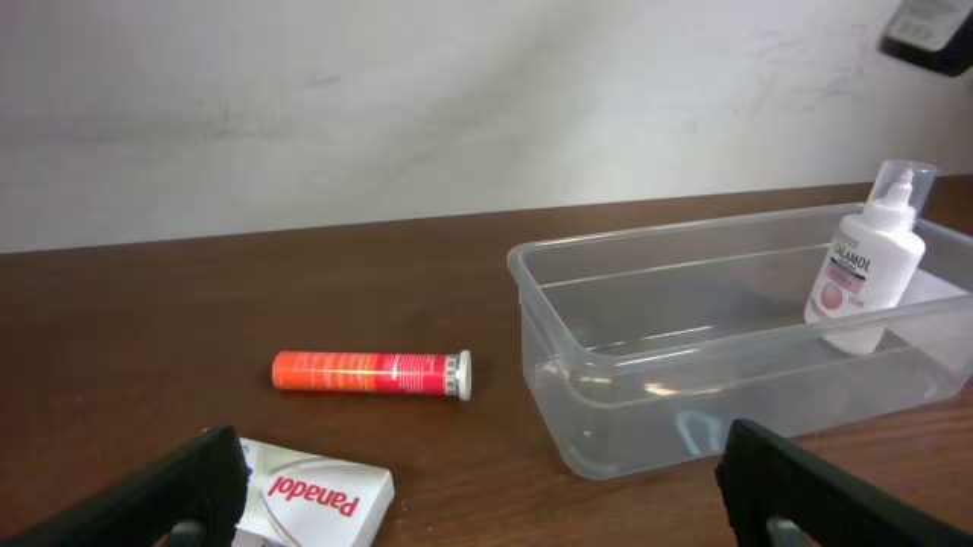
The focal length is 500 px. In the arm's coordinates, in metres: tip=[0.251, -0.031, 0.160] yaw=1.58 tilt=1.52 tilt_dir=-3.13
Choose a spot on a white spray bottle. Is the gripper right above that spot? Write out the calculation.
White spray bottle: at (876, 249)
Spot straight below the gripper: below the picture
Offset right in the picture ≈ 0.281 m
Offset up in the picture ≈ 0.251 m
Picture right, in the arm's axes = (cos(yaw), sin(yaw)) = (cos(1.58), sin(1.58)) = (-0.009, 1.000)
Picture up, in the arm's axes = (-sin(yaw), cos(yaw)) = (-1.000, -0.009)
Move = offset right × picture right + offset up × picture up = 0.281 × (-0.009, 1.000) + 0.251 × (-1.000, -0.009) = (-0.254, 0.279) m
Goal = tip + move = (0.251, -0.031) + (-0.254, 0.279) = (-0.003, 0.248) m
Distance to move = √((-0.254)² + 0.279²) = 0.377 m
Lined up (within 0.02 m)? 0.377 ≥ 0.02, so no
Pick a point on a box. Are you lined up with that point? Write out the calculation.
Box: at (687, 357)
Spot straight below the gripper: below the picture
Offset right in the picture ≈ 0.100 m
Offset up in the picture ≈ 0.128 m
Picture right, in the arm's axes = (cos(yaw), sin(yaw)) = (cos(1.58), sin(1.58)) = (-0.009, 1.000)
Picture up, in the arm's axes = (-sin(yaw), cos(yaw)) = (-1.000, -0.009)
Move = offset right × picture right + offset up × picture up = 0.100 × (-0.009, 1.000) + 0.128 × (-1.000, -0.009) = (-0.129, 0.099) m
Goal = tip + move = (0.251, -0.031) + (-0.129, 0.099) = (0.122, 0.068) m
Distance to move = √((-0.129)² + 0.099²) = 0.163 m
Lined up (within 0.02 m)? 0.163 ≥ 0.02, so no
